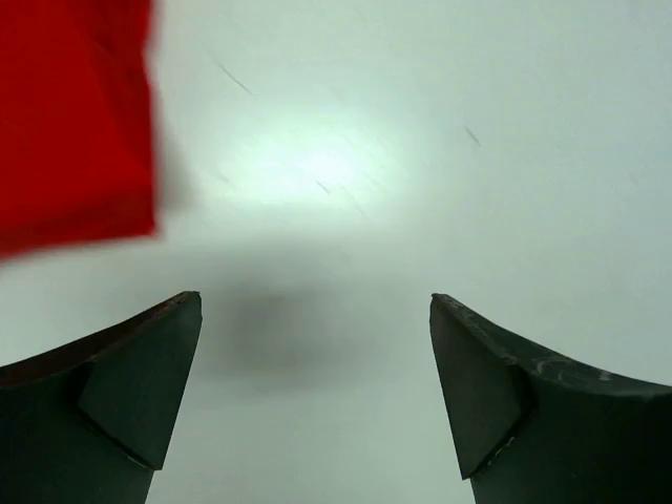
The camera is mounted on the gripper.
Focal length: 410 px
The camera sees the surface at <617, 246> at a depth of 13.8in.
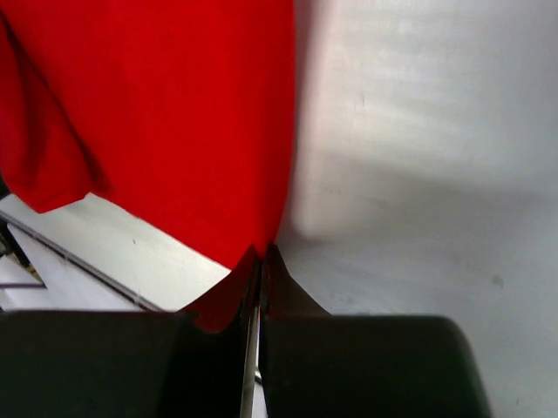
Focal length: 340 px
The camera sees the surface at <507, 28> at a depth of 2.7in.
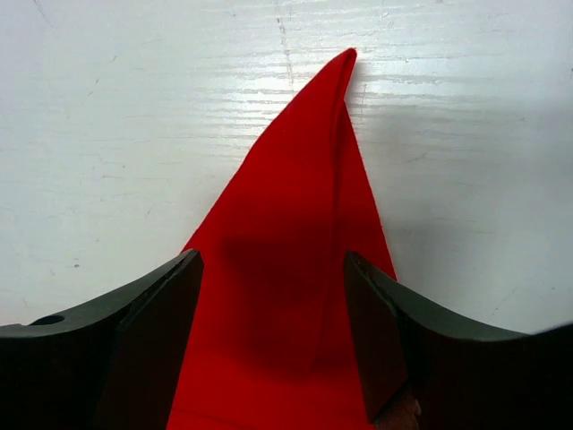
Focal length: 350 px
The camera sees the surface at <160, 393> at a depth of 4.1in.
